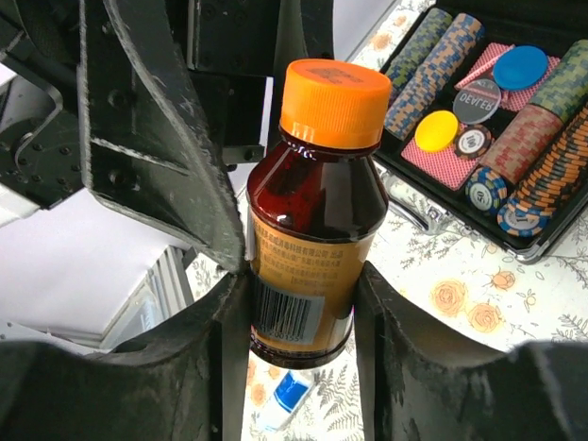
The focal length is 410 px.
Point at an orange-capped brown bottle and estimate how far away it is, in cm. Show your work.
Pixel: (314, 186)
Edge pixels: (250, 212), (384, 216)
Span in pixels = sqrt((384 - 250)^2 + (216 - 212)^2) = 134 px
True span: about 3.9 cm
Distance = focal length * true span / span in pixels = 410 * 3.9 / 134 = 11.9 cm
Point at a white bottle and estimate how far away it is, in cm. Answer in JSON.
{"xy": [294, 386], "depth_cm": 46.3}
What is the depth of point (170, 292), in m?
0.764
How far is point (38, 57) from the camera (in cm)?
21.2
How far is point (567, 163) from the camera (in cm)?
33.8
